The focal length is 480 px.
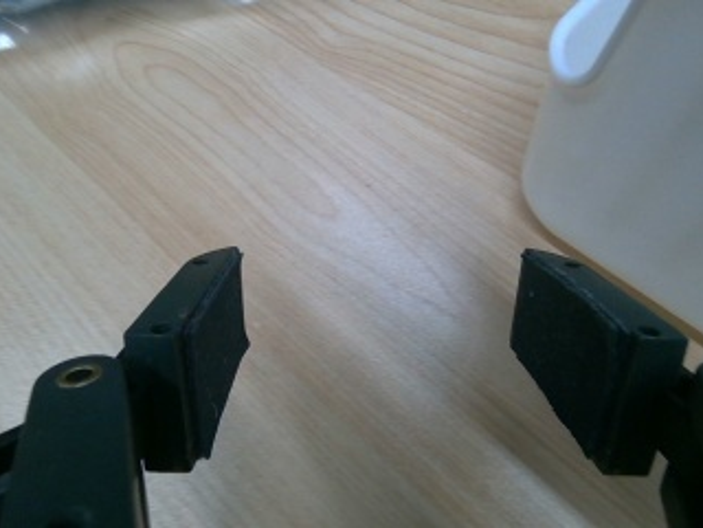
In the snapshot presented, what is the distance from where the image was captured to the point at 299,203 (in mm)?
148

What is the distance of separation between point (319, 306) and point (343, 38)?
0.375ft

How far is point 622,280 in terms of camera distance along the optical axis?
5.16 inches

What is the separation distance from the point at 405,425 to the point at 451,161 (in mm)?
84

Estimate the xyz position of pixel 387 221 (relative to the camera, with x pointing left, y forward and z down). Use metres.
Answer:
(-0.011, 0.145, -0.013)

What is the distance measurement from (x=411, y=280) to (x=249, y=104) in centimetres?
8.9

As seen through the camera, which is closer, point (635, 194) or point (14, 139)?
point (635, 194)

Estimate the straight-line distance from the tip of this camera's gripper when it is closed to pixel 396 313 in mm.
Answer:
19

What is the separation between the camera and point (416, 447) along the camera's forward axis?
113 mm

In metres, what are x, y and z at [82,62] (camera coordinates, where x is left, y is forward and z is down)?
(0.107, 0.185, -0.080)

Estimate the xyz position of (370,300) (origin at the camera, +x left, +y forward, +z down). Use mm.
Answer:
(-5, 132, 10)

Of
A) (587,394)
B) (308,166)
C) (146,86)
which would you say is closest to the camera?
(587,394)

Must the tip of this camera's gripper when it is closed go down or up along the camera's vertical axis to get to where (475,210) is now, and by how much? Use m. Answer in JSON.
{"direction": "up", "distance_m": 0.025}

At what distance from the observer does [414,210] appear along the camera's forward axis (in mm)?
146

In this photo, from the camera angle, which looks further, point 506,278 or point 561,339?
point 506,278

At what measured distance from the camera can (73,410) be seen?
59 millimetres

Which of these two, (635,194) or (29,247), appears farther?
(29,247)

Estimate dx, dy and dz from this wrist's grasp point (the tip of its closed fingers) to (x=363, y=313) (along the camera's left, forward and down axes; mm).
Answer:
(2, 18, 5)

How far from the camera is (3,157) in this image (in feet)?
0.53

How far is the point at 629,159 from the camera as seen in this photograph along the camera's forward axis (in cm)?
10.3

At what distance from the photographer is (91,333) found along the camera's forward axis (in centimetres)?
12.9

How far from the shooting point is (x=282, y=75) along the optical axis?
0.18 meters

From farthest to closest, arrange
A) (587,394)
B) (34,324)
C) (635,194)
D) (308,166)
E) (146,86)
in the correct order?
1. (146,86)
2. (308,166)
3. (34,324)
4. (635,194)
5. (587,394)

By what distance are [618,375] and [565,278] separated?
2.0cm

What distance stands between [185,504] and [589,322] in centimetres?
9.5

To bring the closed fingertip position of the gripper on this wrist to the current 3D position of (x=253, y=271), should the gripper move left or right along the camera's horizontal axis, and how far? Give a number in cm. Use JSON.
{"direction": "left", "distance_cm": 3.4}

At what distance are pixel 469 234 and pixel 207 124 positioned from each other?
97mm
